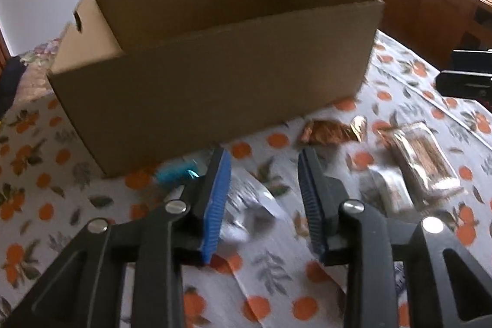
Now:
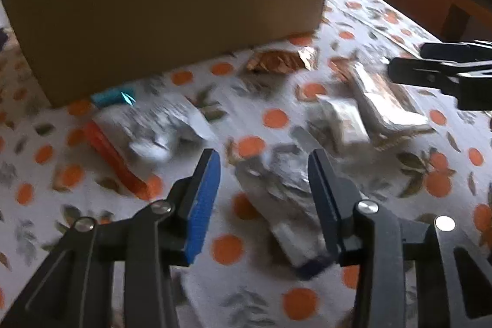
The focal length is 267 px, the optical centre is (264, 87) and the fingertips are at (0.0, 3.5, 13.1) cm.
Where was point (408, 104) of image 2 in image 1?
[443, 168]
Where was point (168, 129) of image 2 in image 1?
[244, 211]
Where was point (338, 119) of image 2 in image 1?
[388, 190]
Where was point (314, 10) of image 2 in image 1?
[358, 76]
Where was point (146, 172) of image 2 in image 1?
[228, 251]
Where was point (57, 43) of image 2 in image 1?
[115, 124]
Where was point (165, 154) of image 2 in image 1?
[244, 235]
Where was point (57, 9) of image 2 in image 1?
[114, 94]
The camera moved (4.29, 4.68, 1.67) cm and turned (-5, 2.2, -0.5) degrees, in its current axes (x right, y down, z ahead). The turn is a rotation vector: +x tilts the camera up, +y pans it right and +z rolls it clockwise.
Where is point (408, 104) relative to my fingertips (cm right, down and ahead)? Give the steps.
Match in image 1: (443, 168)
Lens distortion: too large to triangulate
Estimated depth: about 20.3 cm
Right of the camera: about 12.3 cm
Down from the camera: about 1.4 cm
Offset = (right, down, depth) - fingertips = (12.3, 1.4, 20.3) - (0.0, 3.5, 13.1) = (12.3, -2.1, 7.2) cm
Between the fingers? no
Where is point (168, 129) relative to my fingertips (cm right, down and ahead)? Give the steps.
Match in image 1: (244, 211)
Lens distortion: significant, but it mostly cancels in the depth
Corrected for the turn = (244, 211) rotated by (5, -2.2, 0.5) degrees = (234, 184)
Shift in x = 234 - 168 = 66 px
Pixels from centre = 234 - 264 = -30 px
Depth = (focal length * move right - pixels from centre * move ahead) / shift = (267 * 4.29 - (-30) * 1.67) / 66 = (1145.43 - (-50.1)) / 66 = 1195.53 / 66 = 18.1 cm
Right of the camera: about -6.9 cm
Down from the camera: about 3.0 cm
Offset = (right, down, depth) - fingertips = (-6.9, 3.0, 18.1) - (0.0, 3.5, 13.1) = (-6.9, -0.5, 5.0) cm
Between the fingers? no
